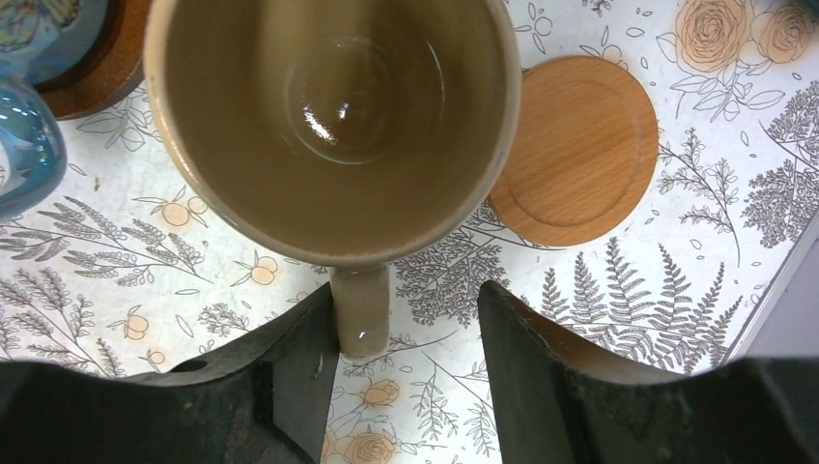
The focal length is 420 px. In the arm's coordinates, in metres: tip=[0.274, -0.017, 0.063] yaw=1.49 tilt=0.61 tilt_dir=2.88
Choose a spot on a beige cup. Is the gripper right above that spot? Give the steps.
Beige cup: pixel (333, 105)
Where the gripper would land: (397, 240)
Error right in the picture ≈ -0.025 m
Error up in the picture ≈ 0.063 m
Picture right, in the arm's axes = (cos(yaw), sin(yaw)) = (cos(1.49), sin(1.49)) = (0.081, 0.997)
Picture up, in the arm's axes = (-sin(yaw), cos(yaw)) = (-0.997, 0.081)
Move = error right * picture right + error up * picture up = -0.025 * (0.081, 0.997) + 0.063 * (-0.997, 0.081) = (-0.065, -0.020) m
Goal = tip + move = (0.274, -0.017) + (-0.065, -0.020) = (0.209, -0.037) m
Length of the move = sqrt((-0.065)^2 + (-0.020)^2) = 0.068 m
Lined up (within 0.02 m)? 0.068 >= 0.02, so no
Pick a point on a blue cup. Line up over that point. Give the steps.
Blue cup: pixel (49, 28)
Where the gripper would land: (397, 240)
Error right in the picture ≈ -0.111 m
Error up in the picture ≈ 0.087 m
Picture right, in the arm's axes = (cos(yaw), sin(yaw)) = (cos(1.49), sin(1.49)) = (0.081, 0.997)
Picture up, in the arm's axes = (-sin(yaw), cos(yaw)) = (-0.997, 0.081)
Move = error right * picture right + error up * picture up = -0.111 * (0.081, 0.997) + 0.087 * (-0.997, 0.081) = (-0.096, -0.104) m
Goal = tip + move = (0.274, -0.017) + (-0.096, -0.104) = (0.178, -0.121) m
Length of the move = sqrt((-0.096)^2 + (-0.104)^2) = 0.142 m
Lined up before moving (within 0.02 m)? 0.142 >= 0.02, so no
